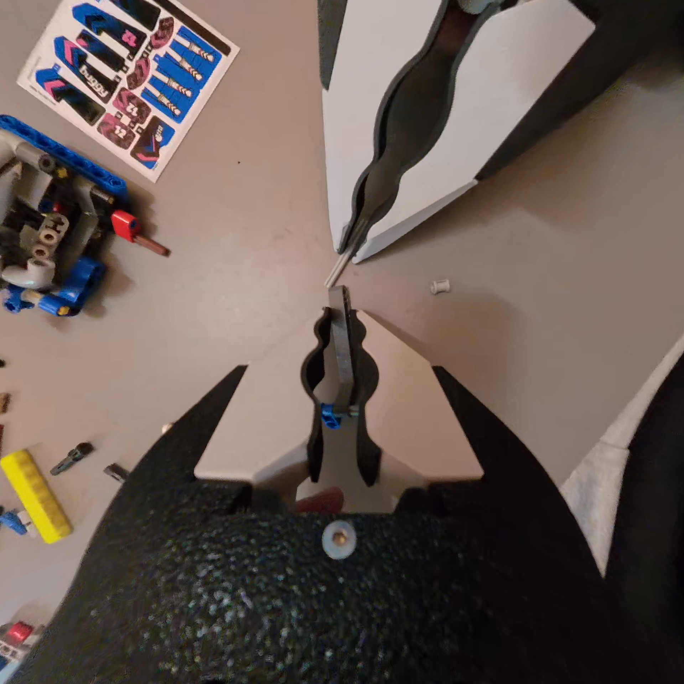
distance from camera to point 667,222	14.6 centimetres
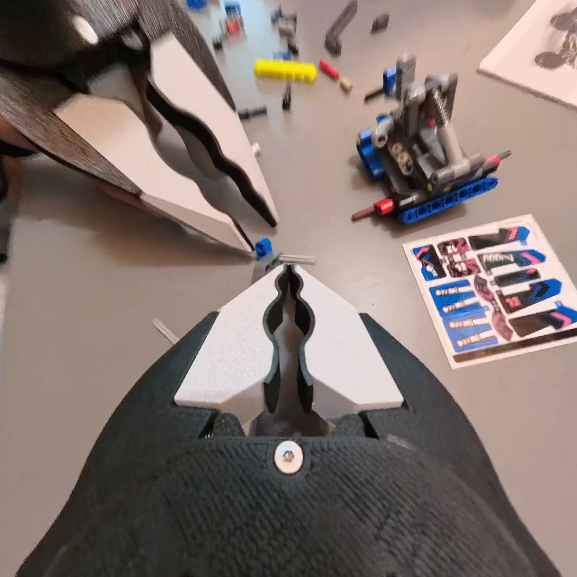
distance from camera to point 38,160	20.4 centimetres
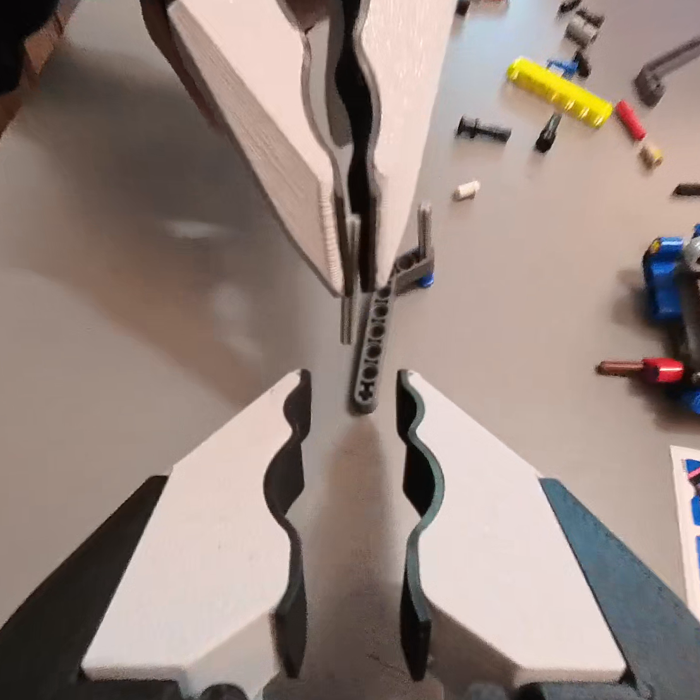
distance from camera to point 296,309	19.5 centimetres
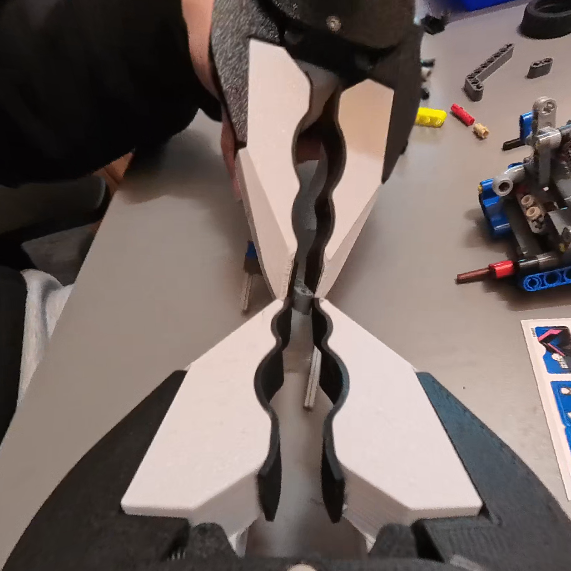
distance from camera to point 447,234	21.4 centimetres
